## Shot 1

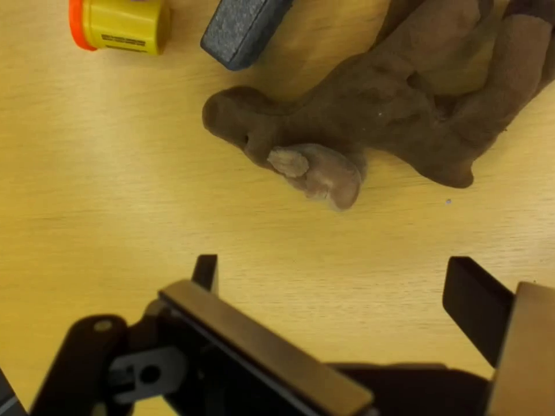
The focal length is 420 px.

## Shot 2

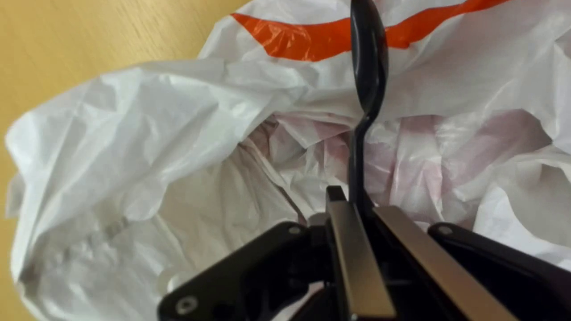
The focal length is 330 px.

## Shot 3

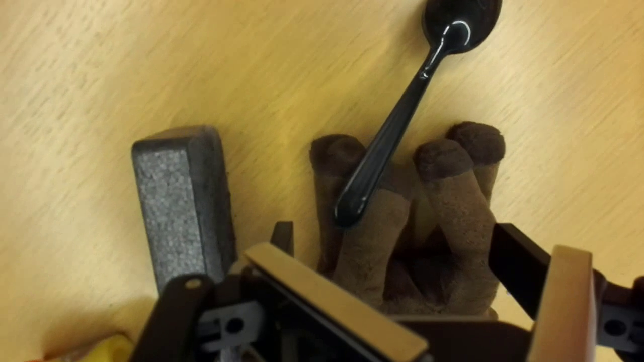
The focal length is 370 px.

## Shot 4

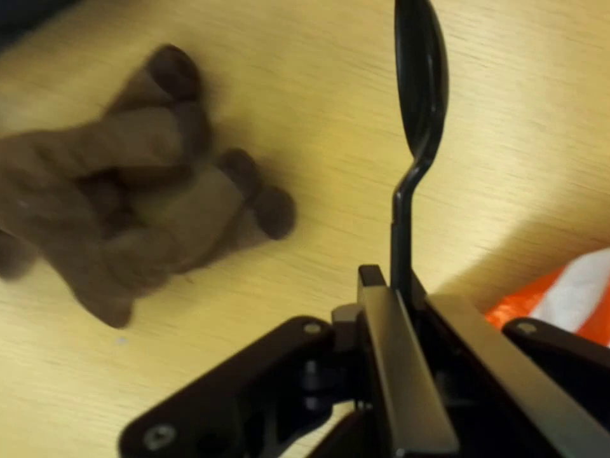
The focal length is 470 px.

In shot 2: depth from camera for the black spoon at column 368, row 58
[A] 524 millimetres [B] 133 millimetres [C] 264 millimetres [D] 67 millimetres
[B] 133 millimetres
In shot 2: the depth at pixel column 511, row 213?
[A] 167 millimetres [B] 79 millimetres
[A] 167 millimetres
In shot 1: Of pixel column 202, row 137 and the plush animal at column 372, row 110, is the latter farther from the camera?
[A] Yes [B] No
[B] No
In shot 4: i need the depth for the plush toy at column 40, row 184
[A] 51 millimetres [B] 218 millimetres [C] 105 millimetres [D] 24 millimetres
[B] 218 millimetres
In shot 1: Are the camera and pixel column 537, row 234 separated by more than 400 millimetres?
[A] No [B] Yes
[A] No
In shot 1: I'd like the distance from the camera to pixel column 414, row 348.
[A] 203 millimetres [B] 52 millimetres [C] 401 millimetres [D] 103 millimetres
[C] 401 millimetres
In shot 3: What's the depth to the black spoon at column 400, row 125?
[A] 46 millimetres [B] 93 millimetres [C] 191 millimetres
[C] 191 millimetres
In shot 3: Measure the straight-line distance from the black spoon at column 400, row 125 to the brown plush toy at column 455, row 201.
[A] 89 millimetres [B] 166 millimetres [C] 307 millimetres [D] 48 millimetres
[D] 48 millimetres
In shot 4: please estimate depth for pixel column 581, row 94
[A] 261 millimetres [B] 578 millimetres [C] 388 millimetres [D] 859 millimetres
[A] 261 millimetres
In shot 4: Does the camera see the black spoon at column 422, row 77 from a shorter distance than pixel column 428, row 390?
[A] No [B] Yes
[A] No
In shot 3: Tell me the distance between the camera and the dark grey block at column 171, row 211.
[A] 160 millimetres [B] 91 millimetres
[A] 160 millimetres
